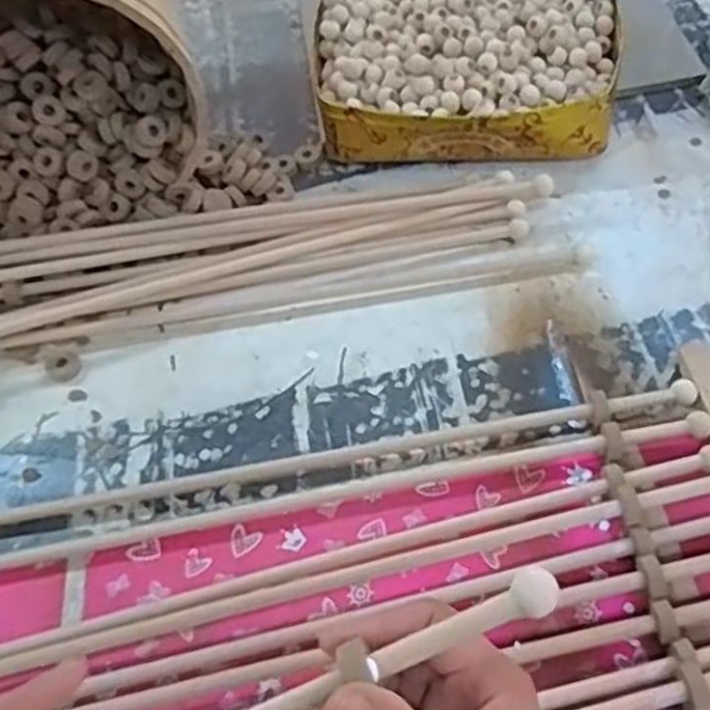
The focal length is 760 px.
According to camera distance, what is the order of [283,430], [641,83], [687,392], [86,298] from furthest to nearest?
1. [641,83]
2. [86,298]
3. [283,430]
4. [687,392]

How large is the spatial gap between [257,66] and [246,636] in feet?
1.966

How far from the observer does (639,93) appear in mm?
721

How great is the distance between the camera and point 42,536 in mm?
558

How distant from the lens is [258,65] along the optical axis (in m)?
0.833

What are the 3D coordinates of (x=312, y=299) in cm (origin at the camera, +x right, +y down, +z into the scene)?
(-3.4, -4.7, 63.8)

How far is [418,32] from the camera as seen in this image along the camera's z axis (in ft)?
2.343

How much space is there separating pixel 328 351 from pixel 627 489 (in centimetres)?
25.4

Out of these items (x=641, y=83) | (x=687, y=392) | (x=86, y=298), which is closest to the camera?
(x=687, y=392)

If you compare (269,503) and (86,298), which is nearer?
(269,503)

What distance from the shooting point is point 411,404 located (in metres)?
0.574

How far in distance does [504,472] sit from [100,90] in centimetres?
46.6

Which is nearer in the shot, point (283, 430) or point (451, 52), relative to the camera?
point (283, 430)

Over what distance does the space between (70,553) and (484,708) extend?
13.55 inches

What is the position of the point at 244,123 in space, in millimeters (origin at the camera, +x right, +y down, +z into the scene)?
(-109, -234, 767)

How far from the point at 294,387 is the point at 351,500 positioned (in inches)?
4.13

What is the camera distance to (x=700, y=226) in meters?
0.622

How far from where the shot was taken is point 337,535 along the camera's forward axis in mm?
526

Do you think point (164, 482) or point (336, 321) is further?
point (336, 321)

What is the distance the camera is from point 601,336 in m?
0.582

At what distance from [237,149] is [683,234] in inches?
16.33

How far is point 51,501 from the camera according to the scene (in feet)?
1.870

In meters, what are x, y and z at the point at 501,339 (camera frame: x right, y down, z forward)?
(0.118, -0.012, 0.594)
